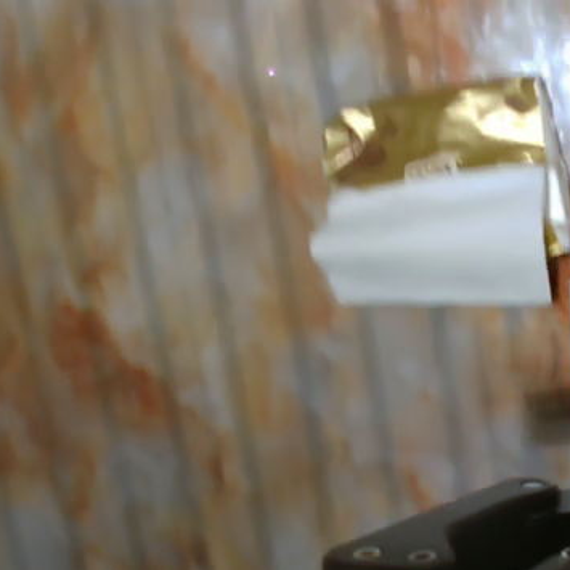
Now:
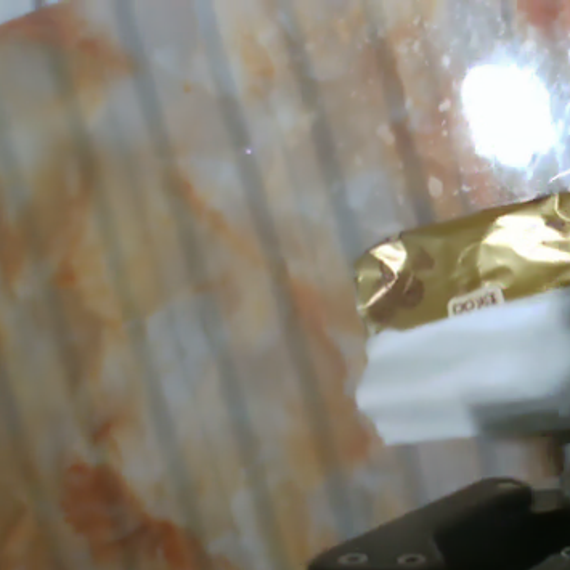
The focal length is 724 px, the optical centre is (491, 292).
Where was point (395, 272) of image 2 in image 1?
[361, 137]
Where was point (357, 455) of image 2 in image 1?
[319, 321]
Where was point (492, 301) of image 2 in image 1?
[446, 169]
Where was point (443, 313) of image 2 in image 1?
[400, 176]
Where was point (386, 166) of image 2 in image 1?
[371, 45]
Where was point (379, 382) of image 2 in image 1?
[335, 236]
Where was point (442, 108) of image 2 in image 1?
out of view
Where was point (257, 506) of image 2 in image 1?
[224, 359]
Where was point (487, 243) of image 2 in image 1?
[448, 115]
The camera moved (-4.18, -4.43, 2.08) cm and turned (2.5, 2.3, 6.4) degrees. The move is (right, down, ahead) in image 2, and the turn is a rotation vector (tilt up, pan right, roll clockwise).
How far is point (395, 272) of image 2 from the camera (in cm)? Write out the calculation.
In image 1: (361, 137)
Lens distortion: small
Without the rotation = (361, 137) rotated by (-2.5, -2.3, -6.4) degrees = (317, 186)
Parallax in y = 186 - 272 = -86 px
Pixels from centre = 186 - 292 = -106 px
Depth = (focal length * move down - pixels from centre * move ahead) / parallax = (724 * (-4.43) - (-106) * 2.08) / (-86) = (-3207.32 - (-220.48)) / (-86) = -2986.84 / (-86) = 34.7 cm
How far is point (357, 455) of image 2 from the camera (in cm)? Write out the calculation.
In image 1: (319, 321)
Lens distortion: small
Without the rotation = (319, 321) rotated by (-2.5, -2.3, -6.4) degrees = (294, 374)
Parallax in y = 374 - 455 = -81 px
Pixels from centre = 374 - 292 = 82 px
Depth = (focal length * move down - pixels from centre * move ahead) / parallax = (724 * (-4.43) - 82 * 2.08) / (-81) = (-3207.32 - 170.56) / (-81) = -3377.88 / (-81) = 41.7 cm
